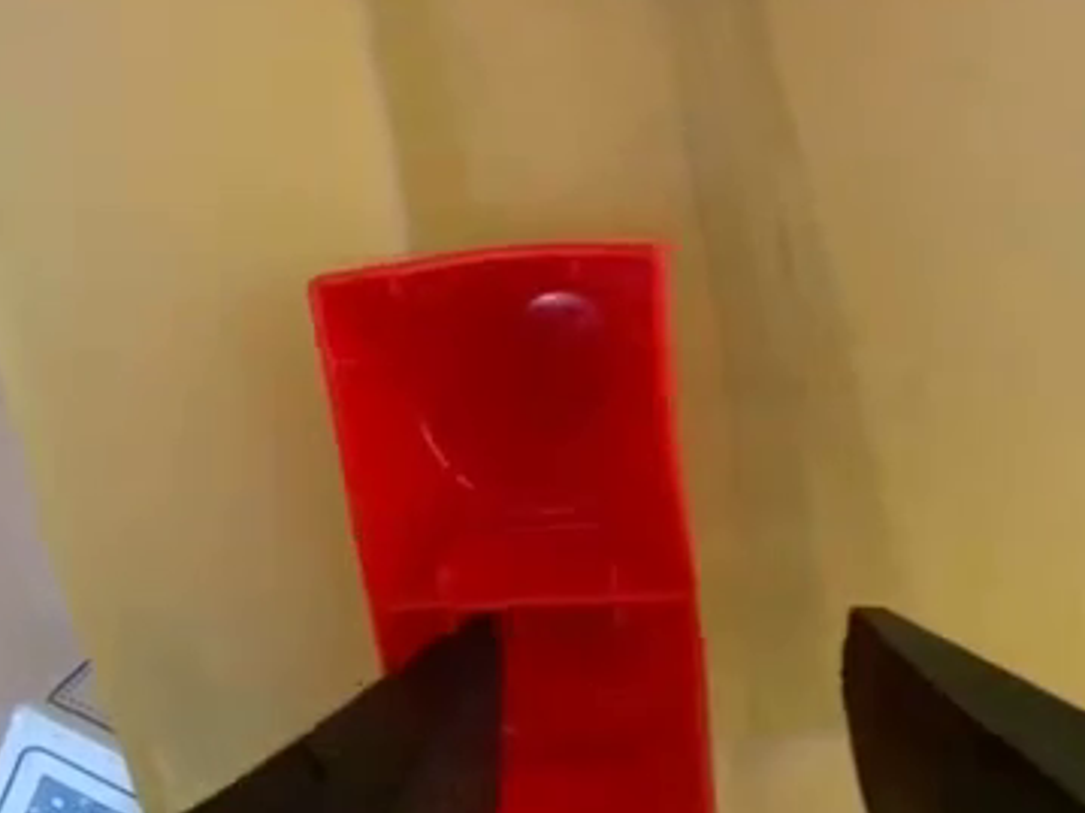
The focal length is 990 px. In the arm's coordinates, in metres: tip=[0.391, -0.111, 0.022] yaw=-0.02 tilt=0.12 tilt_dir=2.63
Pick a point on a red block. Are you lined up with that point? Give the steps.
Red block: at (518, 536)
Going straight down, the gripper lands at: (696, 667)
Error right in the image: about -0.017 m
Error up in the image: about 0.019 m
Image right, in the arm's axes = (cos(yaw), sin(yaw)) = (cos(-0.02), sin(-0.02)) = (1.000, -0.020)
Image up, in the arm's axes = (-sin(yaw), cos(yaw)) = (0.020, 1.000)
Move = error right * image right + error up * image up = -0.017 * (1.000, -0.020) + 0.019 * (0.020, 1.000) = (-0.017, 0.019) m
Target = tip + move = (0.391, -0.111) + (-0.017, 0.019) = (0.374, -0.092) m
Distance to move = sqrt((-0.017)^2 + 0.019^2) = 0.025 m
Lined up (within 0.02 m)? 0.025 >= 0.02, so no
